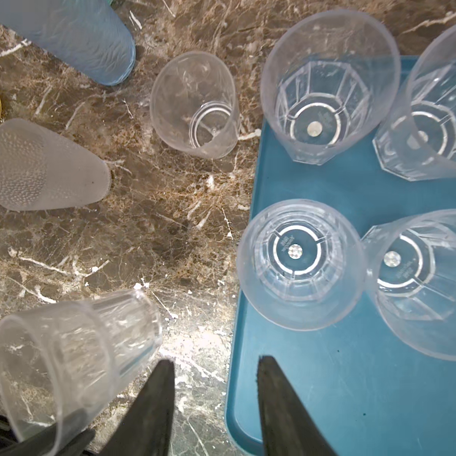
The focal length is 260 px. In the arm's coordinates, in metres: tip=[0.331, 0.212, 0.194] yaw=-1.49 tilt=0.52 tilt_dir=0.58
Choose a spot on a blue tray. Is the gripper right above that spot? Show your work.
Blue tray: pixel (388, 399)
Where the gripper would land: (250, 301)
Offset right in the picture ≈ 0.118 m
Offset up in the picture ≈ -0.103 m
Picture right, in the arm's axes = (cos(yaw), sin(yaw)) = (cos(-1.49), sin(-1.49)) = (0.081, -0.997)
Picture up, in the arm's axes = (-sin(yaw), cos(yaw)) = (0.997, 0.081)
Move = offset right × picture right + offset up × picture up = 0.118 × (0.081, -0.997) + (-0.103) × (0.997, 0.081) = (-0.093, -0.126) m
Goal = tip + move = (0.331, 0.212) + (-0.093, -0.126) = (0.238, 0.086) m
Length of the move = √((-0.093)² + (-0.126)²) = 0.157 m
Lined up (within 0.02 m)? 0.157 ≥ 0.02, so no
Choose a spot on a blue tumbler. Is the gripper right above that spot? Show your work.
Blue tumbler: pixel (78, 29)
Where the gripper would land: (250, 301)
Offset right in the picture ≈ -0.154 m
Offset up in the picture ≈ 0.211 m
Picture right, in the arm's axes = (cos(yaw), sin(yaw)) = (cos(-1.49), sin(-1.49)) = (0.081, -0.997)
Picture up, in the arm's axes = (-sin(yaw), cos(yaw)) = (0.997, 0.081)
Move = offset right × picture right + offset up × picture up = -0.154 × (0.081, -0.997) + 0.211 × (0.997, 0.081) = (0.198, 0.171) m
Goal = tip + move = (0.331, 0.212) + (0.198, 0.171) = (0.529, 0.383) m
Length of the move = √(0.198² + 0.171²) = 0.262 m
Lined up (within 0.02 m)? 0.262 ≥ 0.02, so no
